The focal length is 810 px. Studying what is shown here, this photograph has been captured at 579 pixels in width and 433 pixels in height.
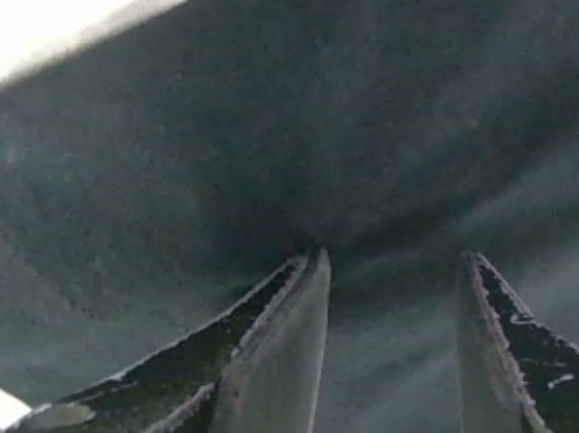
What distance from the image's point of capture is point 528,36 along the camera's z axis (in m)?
0.115

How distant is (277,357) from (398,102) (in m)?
0.044

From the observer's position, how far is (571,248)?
0.507 ft

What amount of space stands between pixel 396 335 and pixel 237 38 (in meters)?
0.078

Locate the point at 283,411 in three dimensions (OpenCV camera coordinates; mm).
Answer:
(0, 24, 104)

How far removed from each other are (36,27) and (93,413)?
57 millimetres

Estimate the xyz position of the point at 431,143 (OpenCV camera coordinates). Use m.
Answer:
(0.023, -0.012, 0.128)

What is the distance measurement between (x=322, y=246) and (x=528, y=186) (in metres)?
0.038

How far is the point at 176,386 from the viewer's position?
0.087 meters

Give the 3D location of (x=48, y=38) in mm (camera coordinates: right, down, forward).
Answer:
(-32, -24, 113)

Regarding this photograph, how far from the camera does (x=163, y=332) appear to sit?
0.154 metres

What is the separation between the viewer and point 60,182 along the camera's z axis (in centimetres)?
12.9

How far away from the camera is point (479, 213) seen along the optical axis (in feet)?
0.469

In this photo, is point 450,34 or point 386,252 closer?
point 450,34

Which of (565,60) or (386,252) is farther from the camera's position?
(386,252)

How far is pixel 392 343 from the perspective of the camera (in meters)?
0.169

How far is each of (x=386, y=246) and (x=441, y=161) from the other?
0.071ft

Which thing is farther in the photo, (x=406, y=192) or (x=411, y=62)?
(x=406, y=192)

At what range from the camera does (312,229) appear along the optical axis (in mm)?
140

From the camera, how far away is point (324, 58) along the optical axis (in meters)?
0.115
